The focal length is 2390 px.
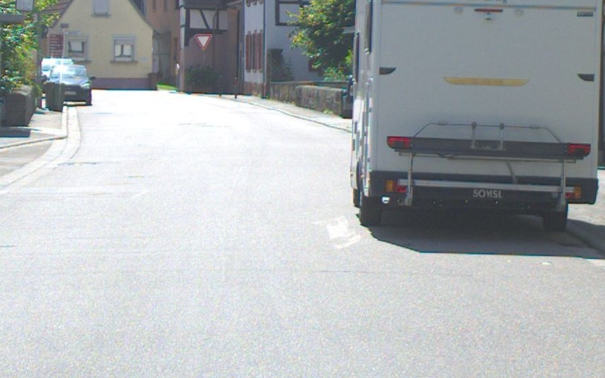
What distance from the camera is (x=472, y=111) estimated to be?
2386cm

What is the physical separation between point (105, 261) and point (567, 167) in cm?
553

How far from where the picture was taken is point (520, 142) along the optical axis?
23524 mm

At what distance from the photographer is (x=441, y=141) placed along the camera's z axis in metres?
23.5

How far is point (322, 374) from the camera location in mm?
12616

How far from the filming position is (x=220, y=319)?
1549cm

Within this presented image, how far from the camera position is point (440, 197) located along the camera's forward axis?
938 inches

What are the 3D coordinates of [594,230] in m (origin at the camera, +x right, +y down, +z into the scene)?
(3.10, 0.43, 25.59)

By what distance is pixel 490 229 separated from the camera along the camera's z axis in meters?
25.6

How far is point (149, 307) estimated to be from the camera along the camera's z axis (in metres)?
16.3

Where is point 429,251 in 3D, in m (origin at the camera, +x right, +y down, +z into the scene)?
(1.16, 0.57, 22.07)

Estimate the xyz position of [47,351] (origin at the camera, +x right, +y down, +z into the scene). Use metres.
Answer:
(-1.45, 0.92, 13.61)

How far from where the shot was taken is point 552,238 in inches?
965
